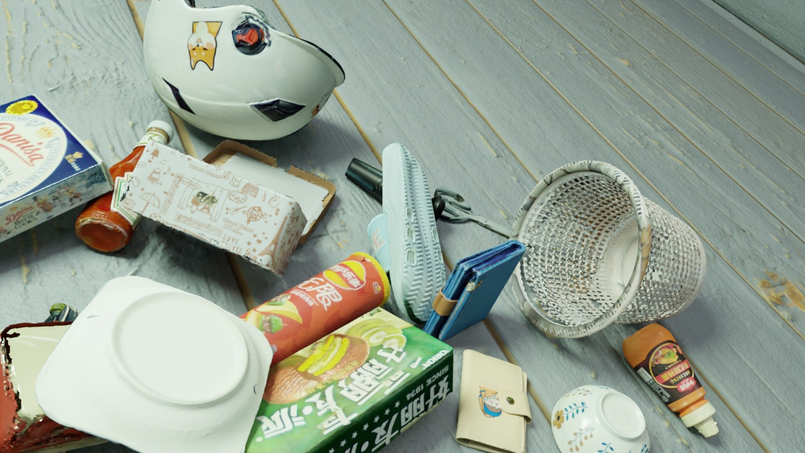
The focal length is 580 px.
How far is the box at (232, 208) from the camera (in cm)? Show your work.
Edge pixels: (134, 168), (299, 239)
True size parallel to the image plane ≈ 22.1 cm
Apparent size = √((299 − 134)² + (239 − 168)²) = 180 px
Depth = focal length × true size / apparent size = 580 × 22.1 / 180 = 71.2 cm
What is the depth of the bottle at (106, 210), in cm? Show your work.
Edge pixels: (170, 125), (90, 248)
True size parallel to the image plane ≈ 17.8 cm
Apparent size = √((170 − 90)² + (248 − 125)²) = 147 px
Depth = focal length × true size / apparent size = 580 × 17.8 / 147 = 70.2 cm
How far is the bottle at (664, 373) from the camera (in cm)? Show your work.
Edge pixels: (637, 330), (709, 437)
True size parallel to the image plane ≈ 16.6 cm
Apparent size = √((709 − 637)² + (437 − 330)²) = 129 px
Depth = focal length × true size / apparent size = 580 × 16.6 / 129 = 74.6 cm
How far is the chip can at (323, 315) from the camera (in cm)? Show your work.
Edge pixels: (265, 335), (383, 269)
True size parallel to the image plane ≈ 14.8 cm
Apparent size = √((383 − 265)² + (335 − 269)²) = 135 px
Depth = focal length × true size / apparent size = 580 × 14.8 / 135 = 63.6 cm
